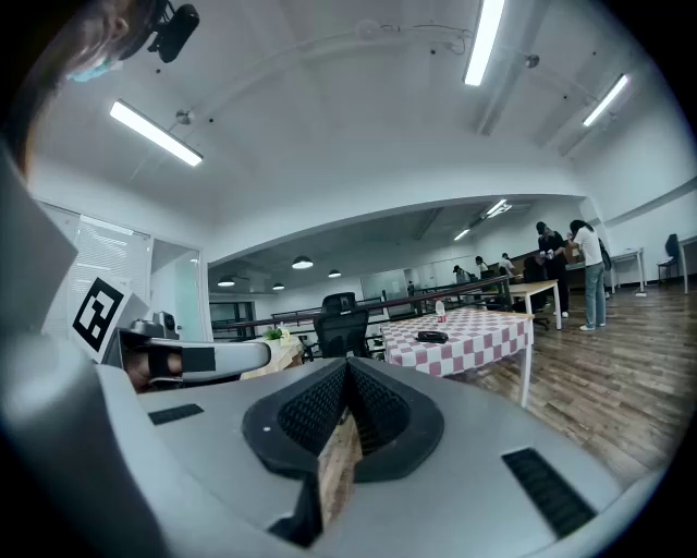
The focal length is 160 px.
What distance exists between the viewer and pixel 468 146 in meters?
1.866

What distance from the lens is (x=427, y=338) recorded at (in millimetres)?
897

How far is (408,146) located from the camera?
2022 mm

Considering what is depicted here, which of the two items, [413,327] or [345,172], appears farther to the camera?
[345,172]

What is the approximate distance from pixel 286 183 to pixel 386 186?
152.5 centimetres

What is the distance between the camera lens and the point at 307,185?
224.6 cm

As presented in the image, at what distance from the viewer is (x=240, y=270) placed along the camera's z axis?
5.215 m

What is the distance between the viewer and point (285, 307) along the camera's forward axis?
6201 millimetres

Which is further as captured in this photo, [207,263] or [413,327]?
[207,263]

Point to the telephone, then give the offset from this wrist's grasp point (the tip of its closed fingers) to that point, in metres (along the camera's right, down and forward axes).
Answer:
(432, 338), offset (0.515, 0.302, 0.765)

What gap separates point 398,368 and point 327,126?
331.9 cm

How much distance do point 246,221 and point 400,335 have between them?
9.135ft

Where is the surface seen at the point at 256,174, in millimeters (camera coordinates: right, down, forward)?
(-1589, -1822, 2408)

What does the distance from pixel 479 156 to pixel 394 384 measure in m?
3.387

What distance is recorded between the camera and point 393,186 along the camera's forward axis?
202.2 cm

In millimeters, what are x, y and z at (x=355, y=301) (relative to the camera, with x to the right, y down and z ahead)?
(81, 209, 1463)

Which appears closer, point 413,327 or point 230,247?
point 413,327

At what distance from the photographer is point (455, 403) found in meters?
0.046
